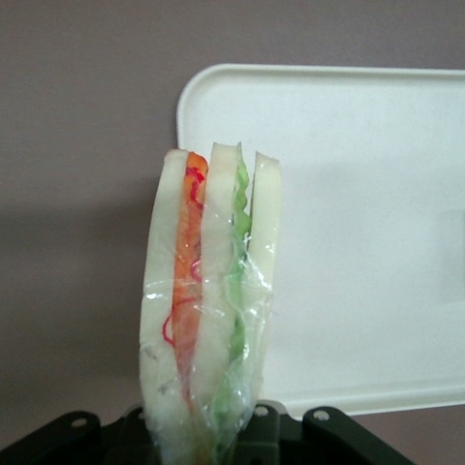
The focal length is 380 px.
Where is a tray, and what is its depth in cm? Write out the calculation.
Pixel: (391, 155)
Endpoints: (373, 69), (373, 411)
Apparent size = 411 − 69 = 342 px
Real size ≈ 27.3 cm
Distance from the camera = focal length × real size ÷ apparent size = 380 × 27.3 ÷ 342 = 30.3 cm
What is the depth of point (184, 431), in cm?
9.9
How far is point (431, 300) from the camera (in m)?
0.309
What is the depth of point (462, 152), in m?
0.287
